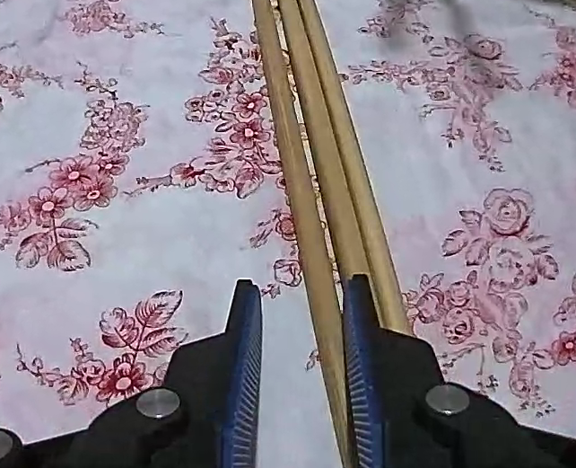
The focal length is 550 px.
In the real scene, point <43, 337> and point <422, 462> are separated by 9.3 centimeters, point to point.
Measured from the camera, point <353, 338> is 10.5 centimeters away.
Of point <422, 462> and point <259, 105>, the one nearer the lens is point <422, 462>.
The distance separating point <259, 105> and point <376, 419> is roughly 11.6 centimeters.
